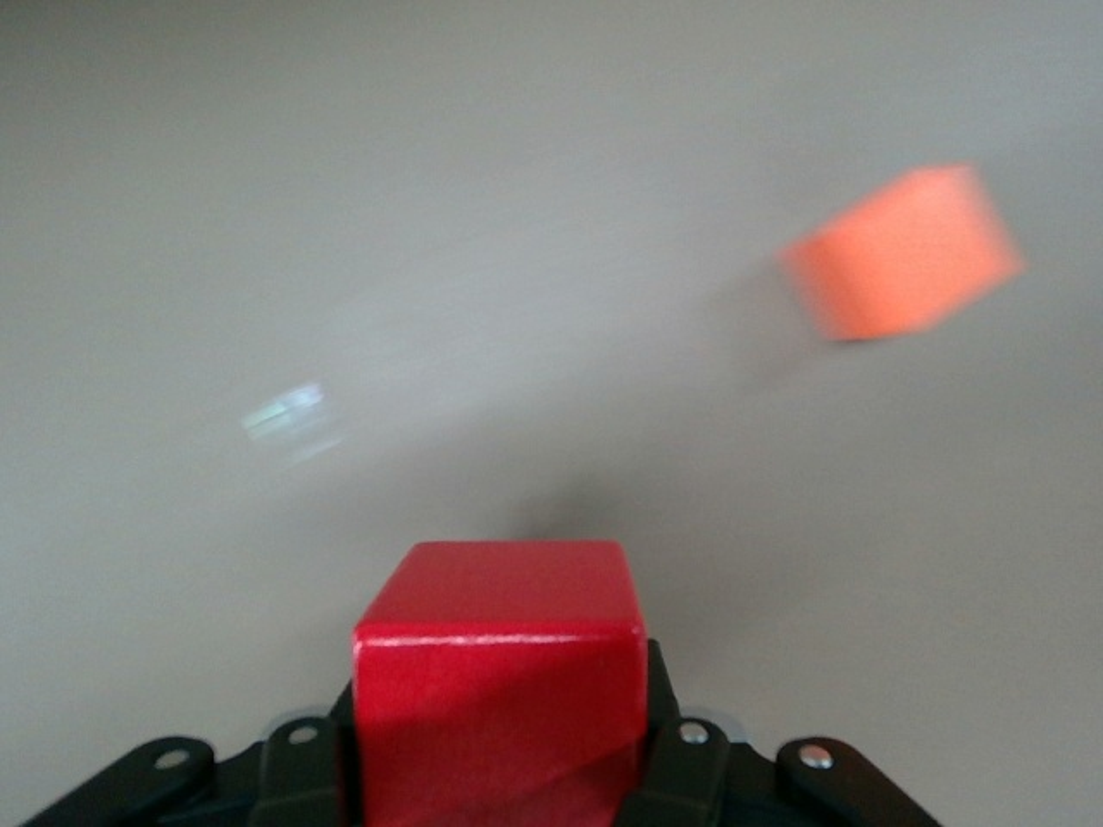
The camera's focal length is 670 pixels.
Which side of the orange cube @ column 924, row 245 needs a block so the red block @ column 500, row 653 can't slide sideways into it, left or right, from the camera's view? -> Left
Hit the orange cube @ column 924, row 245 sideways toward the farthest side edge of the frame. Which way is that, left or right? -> Left
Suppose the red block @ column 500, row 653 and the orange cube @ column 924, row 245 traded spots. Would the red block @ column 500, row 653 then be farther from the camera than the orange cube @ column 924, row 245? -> Yes
